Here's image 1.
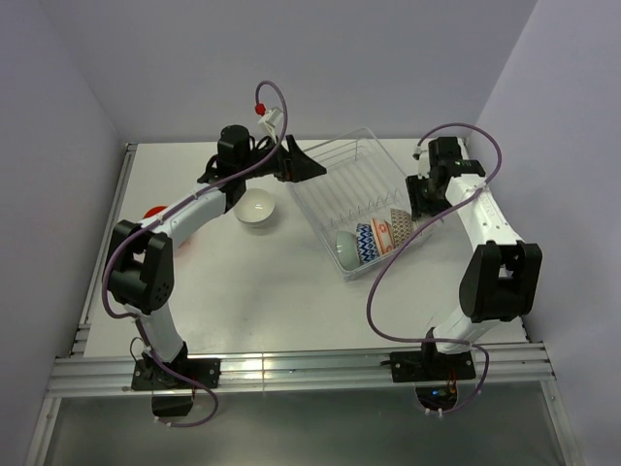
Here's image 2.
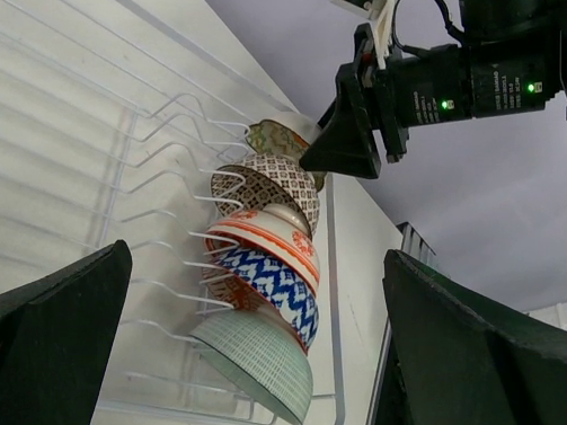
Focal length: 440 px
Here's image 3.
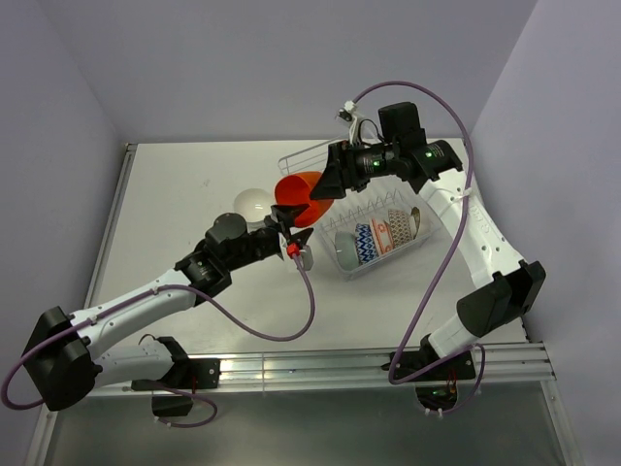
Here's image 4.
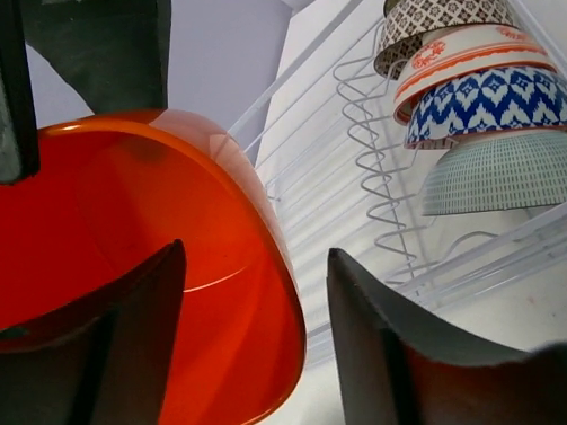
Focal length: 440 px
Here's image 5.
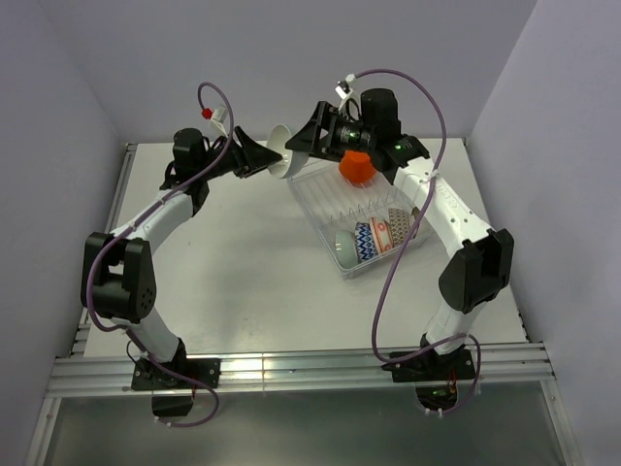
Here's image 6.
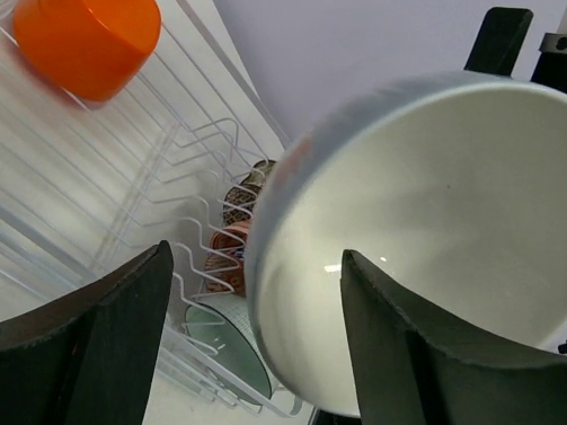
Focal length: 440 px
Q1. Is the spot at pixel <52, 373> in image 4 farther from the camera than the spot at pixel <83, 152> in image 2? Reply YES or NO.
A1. NO.

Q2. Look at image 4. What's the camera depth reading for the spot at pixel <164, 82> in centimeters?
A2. 18.0

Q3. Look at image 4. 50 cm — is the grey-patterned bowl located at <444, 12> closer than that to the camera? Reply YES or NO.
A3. YES.

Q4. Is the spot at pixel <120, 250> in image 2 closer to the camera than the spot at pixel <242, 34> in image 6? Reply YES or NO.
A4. YES.

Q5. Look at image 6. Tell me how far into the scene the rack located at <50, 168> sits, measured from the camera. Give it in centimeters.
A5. 38.6

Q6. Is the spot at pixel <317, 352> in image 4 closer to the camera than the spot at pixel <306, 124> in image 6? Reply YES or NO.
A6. YES.

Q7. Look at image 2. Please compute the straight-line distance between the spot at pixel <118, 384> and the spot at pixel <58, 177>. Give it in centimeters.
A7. 18.2

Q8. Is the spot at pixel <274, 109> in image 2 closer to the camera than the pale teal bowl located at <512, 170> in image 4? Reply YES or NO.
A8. NO.

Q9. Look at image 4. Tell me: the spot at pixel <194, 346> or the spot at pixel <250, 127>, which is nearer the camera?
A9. spot at pixel <194, 346>

